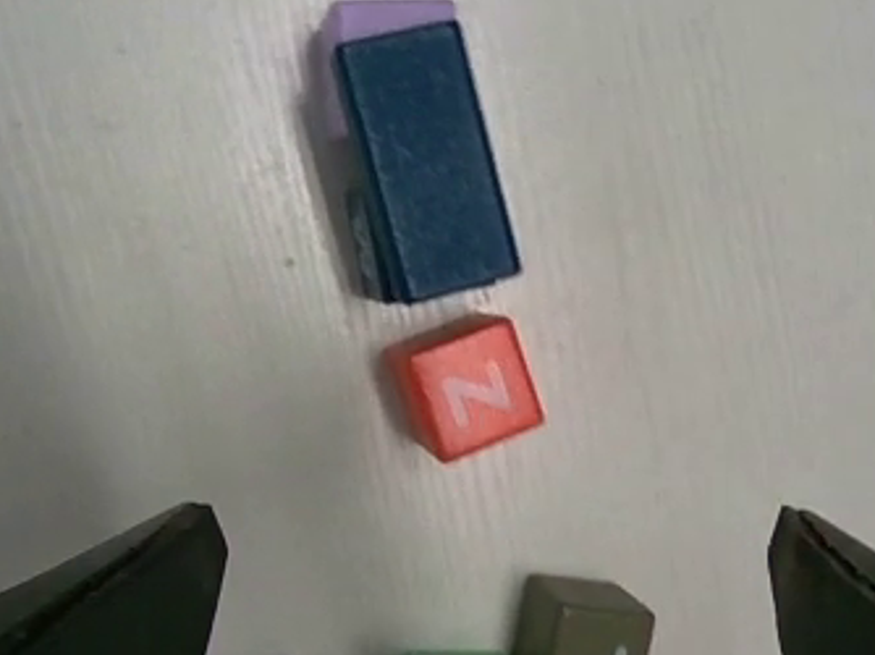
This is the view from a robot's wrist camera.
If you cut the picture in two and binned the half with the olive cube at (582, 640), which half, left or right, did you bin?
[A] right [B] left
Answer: [A]
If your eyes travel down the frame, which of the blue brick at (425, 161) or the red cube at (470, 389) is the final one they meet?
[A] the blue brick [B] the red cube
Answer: [B]
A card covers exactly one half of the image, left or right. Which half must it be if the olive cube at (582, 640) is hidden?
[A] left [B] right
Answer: [B]
